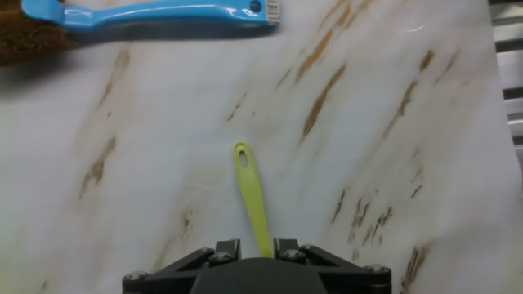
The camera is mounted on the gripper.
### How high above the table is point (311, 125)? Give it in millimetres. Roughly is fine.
0 mm.

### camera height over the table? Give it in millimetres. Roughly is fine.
296 mm.

